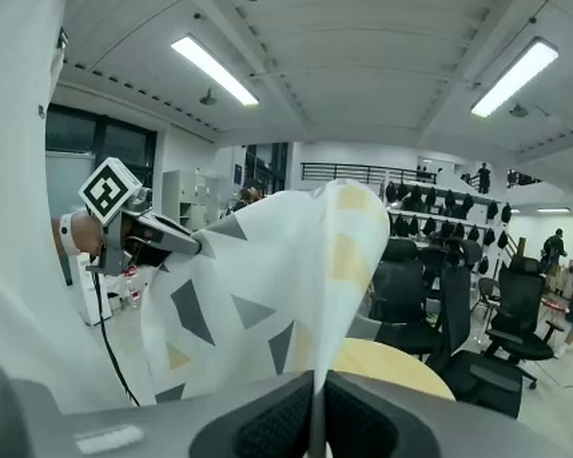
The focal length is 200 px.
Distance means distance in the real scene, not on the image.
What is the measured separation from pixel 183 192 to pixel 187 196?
0.095m

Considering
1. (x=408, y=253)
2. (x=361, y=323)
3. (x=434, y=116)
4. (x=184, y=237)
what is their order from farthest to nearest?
1. (x=434, y=116)
2. (x=408, y=253)
3. (x=361, y=323)
4. (x=184, y=237)

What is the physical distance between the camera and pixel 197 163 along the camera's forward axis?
136.46 inches

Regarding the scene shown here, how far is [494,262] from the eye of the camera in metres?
1.912

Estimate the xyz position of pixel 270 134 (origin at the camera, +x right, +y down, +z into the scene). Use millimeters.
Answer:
(-306, -1660, 3532)

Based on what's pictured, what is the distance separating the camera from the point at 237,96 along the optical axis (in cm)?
200.9

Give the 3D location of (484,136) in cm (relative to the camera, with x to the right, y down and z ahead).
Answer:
(261.7, -145.8, 197.0)

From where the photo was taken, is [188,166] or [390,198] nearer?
[390,198]

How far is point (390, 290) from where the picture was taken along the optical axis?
56.97 inches

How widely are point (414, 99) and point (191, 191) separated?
10.347 ft

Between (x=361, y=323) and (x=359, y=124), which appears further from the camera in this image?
(x=359, y=124)

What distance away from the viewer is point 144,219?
27.6cm

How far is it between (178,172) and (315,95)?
2058mm

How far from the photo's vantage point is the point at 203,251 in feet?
0.995

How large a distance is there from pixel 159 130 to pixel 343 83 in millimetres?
2625

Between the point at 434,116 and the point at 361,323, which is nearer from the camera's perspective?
the point at 361,323

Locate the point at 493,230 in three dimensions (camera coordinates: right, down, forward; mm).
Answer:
(2752, -130, 1906)

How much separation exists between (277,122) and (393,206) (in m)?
2.282

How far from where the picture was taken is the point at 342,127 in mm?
3119

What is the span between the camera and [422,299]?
1.361 metres

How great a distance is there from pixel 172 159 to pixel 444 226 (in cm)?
397.2

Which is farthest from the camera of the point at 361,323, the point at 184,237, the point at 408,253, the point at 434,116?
the point at 434,116

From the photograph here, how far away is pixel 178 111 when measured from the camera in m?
2.835
